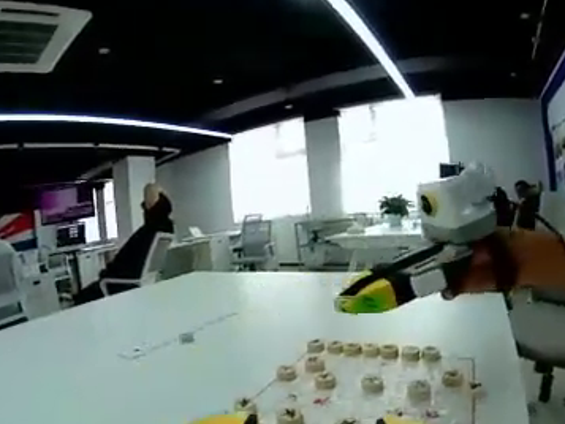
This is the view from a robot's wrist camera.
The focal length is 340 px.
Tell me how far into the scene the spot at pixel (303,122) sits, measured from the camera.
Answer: Estimated at 5.6 m.
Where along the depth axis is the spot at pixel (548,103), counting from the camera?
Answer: I'd say 3.2 m.
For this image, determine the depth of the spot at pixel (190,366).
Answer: Estimated at 0.5 m.
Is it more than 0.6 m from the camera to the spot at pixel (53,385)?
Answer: No
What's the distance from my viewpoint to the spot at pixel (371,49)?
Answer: Roughly 3.0 m from the viewpoint.
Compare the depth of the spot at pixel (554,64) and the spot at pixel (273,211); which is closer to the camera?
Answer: The spot at pixel (554,64).
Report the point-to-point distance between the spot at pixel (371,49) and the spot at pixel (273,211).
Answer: ~3.4 m
